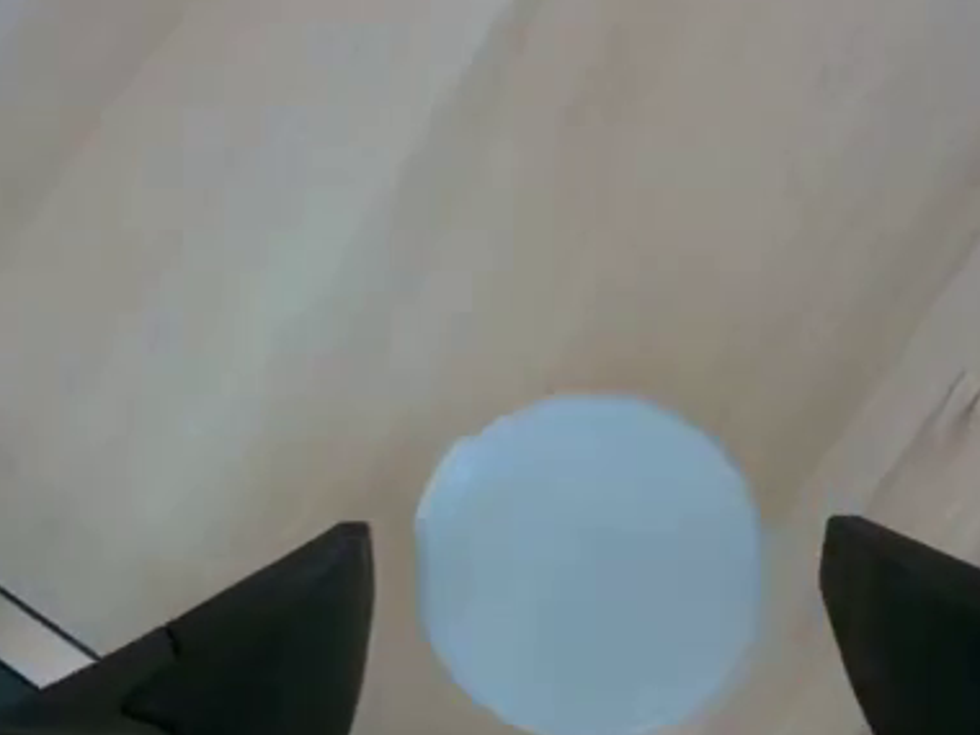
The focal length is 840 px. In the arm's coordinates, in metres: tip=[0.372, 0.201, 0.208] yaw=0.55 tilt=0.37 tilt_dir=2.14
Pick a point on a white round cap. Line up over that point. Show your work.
White round cap: at (584, 517)
Going straight down, the gripper lands at: (598, 558)
Offset right in the image ≈ -0.002 m
Offset up in the image ≈ 0.006 m
Image right, in the arm's axes = (cos(yaw), sin(yaw)) = (cos(0.55), sin(0.55)) = (0.853, 0.523)
Image up, in the arm's axes = (-sin(yaw), cos(yaw)) = (-0.523, 0.853)
Move = offset right × image right + offset up × image up = -0.002 × (0.853, 0.523) + 0.006 × (-0.523, 0.853) = (-0.005, 0.004) m
Target = tip + move = (0.372, 0.201) + (-0.005, 0.004) = (0.367, 0.205) m
Distance to move = √((-0.005)² + 0.004²) = 0.006 m
Already lined up (within 0.02 m)? 0.006 < 0.02, so yes
